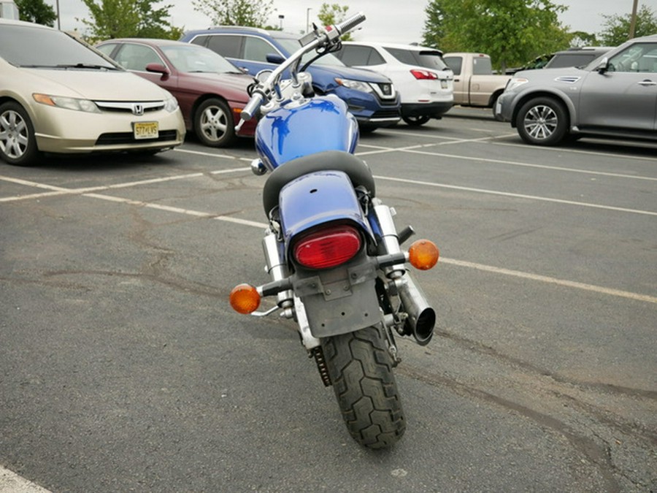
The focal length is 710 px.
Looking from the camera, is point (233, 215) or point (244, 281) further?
point (233, 215)

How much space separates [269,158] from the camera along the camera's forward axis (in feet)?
11.1

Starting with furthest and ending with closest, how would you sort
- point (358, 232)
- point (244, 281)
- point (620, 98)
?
point (620, 98), point (244, 281), point (358, 232)

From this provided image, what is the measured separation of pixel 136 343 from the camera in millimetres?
3713

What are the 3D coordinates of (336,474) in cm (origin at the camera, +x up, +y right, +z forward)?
(-83, 3, 261)

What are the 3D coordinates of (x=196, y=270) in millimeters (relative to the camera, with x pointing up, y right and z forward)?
(-166, -908, 4914)

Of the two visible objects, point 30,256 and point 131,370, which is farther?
point 30,256

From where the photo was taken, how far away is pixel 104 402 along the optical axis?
308 centimetres

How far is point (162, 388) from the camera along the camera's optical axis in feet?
10.6

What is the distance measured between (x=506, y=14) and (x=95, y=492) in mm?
27580

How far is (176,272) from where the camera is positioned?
4.85m

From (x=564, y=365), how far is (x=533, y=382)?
0.29 metres

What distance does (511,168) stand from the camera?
32.8 ft

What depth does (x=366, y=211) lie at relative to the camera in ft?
9.77

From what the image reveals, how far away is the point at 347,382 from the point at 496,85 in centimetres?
1925

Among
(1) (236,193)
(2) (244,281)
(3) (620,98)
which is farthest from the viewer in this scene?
(3) (620,98)

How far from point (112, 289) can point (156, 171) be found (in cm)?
436

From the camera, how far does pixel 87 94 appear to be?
8.09 metres

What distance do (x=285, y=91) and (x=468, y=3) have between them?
2583cm

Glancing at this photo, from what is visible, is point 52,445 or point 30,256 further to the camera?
point 30,256

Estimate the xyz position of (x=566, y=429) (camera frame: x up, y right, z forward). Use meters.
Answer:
(-0.76, 0.99, 2.97)

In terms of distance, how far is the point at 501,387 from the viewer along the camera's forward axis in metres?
3.34

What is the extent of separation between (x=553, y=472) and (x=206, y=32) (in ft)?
43.5
